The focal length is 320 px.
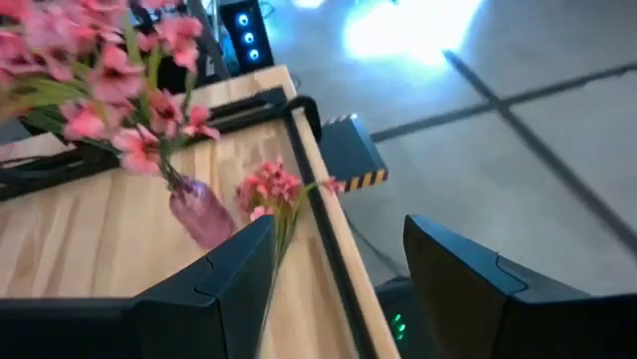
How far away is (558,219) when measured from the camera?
4.263 ft

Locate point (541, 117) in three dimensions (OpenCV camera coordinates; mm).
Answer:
(1163, -304, 1651)

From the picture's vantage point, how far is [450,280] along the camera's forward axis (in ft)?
0.26

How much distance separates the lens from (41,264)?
0.51 meters

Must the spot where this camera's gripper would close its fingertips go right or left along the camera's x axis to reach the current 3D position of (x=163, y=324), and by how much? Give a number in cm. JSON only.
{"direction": "left", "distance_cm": 3.0}

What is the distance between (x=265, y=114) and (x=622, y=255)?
4.643ft

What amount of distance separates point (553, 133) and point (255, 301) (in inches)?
75.77

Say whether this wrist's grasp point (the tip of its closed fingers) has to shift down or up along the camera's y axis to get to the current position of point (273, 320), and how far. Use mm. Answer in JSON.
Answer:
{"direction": "down", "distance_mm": 165}

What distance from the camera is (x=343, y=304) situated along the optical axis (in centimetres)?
40.3

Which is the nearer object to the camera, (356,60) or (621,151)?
(621,151)

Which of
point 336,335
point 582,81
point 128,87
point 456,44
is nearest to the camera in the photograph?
point 128,87

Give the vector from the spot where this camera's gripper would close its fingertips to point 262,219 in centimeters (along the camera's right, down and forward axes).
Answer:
(-2.8, -0.5, -0.8)

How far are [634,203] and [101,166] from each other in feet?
6.05

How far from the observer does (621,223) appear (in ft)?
4.12

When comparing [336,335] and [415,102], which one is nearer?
[336,335]

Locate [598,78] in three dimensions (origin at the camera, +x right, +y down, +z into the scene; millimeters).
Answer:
(1560, -539, 1767)

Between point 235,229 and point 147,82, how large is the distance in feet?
1.05

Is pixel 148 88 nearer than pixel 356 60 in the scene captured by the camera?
Yes

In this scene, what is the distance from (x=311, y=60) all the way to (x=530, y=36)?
1458mm

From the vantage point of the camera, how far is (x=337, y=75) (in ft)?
6.89

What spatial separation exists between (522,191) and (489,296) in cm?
159.1

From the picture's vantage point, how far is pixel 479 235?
129.9cm

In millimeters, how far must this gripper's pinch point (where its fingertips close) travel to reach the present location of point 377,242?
1281

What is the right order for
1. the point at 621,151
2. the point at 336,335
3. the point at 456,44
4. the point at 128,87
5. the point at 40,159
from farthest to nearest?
the point at 456,44 → the point at 621,151 → the point at 40,159 → the point at 336,335 → the point at 128,87

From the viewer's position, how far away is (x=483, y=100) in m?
1.78

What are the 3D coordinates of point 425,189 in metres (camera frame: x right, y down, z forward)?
(0.496, 0.063, 1.472)

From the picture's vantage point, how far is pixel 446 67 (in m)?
2.01
